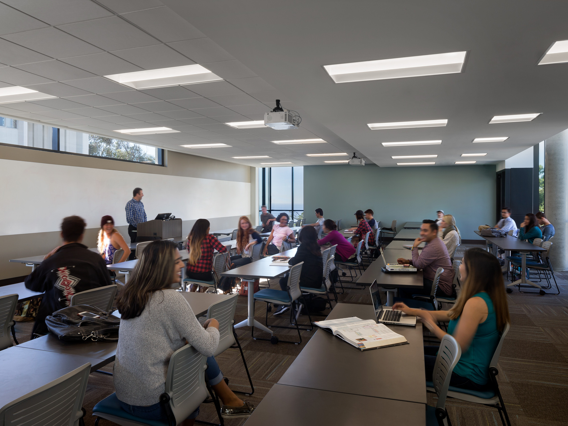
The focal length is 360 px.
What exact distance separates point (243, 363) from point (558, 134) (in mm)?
8390

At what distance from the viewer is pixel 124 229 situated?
8921 millimetres

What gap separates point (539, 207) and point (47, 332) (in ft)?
37.1

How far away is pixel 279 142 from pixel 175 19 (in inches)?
232

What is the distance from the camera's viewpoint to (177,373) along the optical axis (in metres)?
1.79

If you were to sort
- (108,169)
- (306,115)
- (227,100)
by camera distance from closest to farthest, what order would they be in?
1. (227,100)
2. (306,115)
3. (108,169)

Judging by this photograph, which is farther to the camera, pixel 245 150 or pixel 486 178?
pixel 486 178

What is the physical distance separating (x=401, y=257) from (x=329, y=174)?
31.4 ft

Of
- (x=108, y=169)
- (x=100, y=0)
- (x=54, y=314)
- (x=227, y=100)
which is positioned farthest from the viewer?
(x=108, y=169)

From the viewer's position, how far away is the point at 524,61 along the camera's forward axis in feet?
10.1

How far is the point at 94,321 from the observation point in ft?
6.99

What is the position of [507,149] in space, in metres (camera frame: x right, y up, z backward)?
(5.30, 1.51, -8.64)

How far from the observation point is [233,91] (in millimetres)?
4778

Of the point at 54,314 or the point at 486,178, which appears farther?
the point at 486,178

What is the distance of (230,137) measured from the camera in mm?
8004

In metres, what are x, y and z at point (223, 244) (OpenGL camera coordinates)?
(-1.19, -0.62, -7.02)

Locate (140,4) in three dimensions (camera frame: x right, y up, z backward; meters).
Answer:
(-1.09, 1.59, -2.69)

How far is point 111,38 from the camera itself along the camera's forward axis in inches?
128

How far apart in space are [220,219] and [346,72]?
33.1 ft

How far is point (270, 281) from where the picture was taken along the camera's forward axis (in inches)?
291

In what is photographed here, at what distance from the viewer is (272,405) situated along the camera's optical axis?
1.45 metres

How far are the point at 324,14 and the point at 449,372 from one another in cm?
224

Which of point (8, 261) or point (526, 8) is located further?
point (8, 261)
